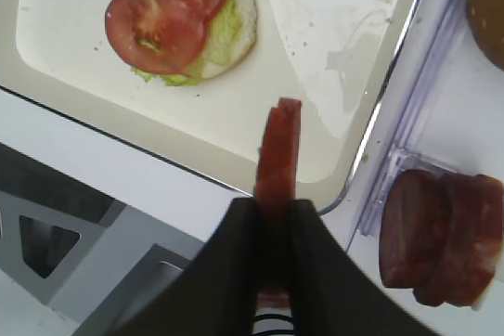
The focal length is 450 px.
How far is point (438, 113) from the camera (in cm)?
23.6
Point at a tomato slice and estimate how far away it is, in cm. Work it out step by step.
Location: (156, 39)
Endpoints: (107, 30), (205, 41)
Size in pixels = √((205 − 107)² + (41 − 30)²) = 99 px
Actual size ≈ 5.6 cm
Distance = focal length × actual size ÷ size in pixels = 450 × 5.6 ÷ 99 = 25.5 cm
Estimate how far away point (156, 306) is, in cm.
7.1
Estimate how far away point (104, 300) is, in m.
0.404
